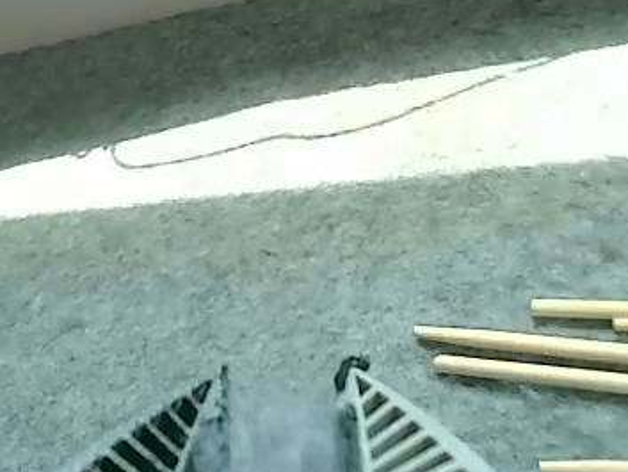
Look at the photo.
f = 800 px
Distance from the point at 141,45 to the point at 611,257 (centimeters)? -> 30.4 cm.
which one is more distant the point at 611,257 or the point at 141,45 -> The point at 141,45.
closer to camera: the point at 525,75 or the point at 447,414? -> The point at 447,414.
What's the distance from my viewpoint to the point at 230,296 (centimeters)? -> 30.5 cm.
Estimate depth: the point at 427,202. [centimeters] -> 31.3 cm.
What distance is the point at 22,339 from the camera at (centimeters)? -> 31.9 cm.
